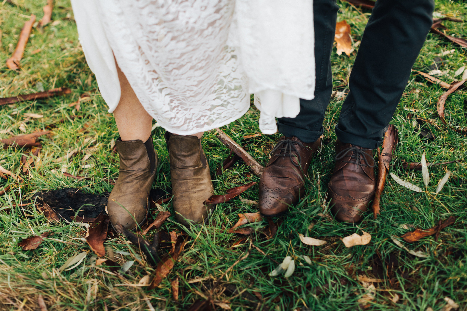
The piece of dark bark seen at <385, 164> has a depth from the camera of 74.3 cm.
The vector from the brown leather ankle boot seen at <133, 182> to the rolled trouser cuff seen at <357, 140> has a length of 54.1 cm.
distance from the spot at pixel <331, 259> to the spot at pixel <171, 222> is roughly 36.2 cm
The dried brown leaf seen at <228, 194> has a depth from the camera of 73.8 cm.
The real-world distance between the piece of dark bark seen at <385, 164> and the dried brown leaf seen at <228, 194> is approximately 38.8 cm.
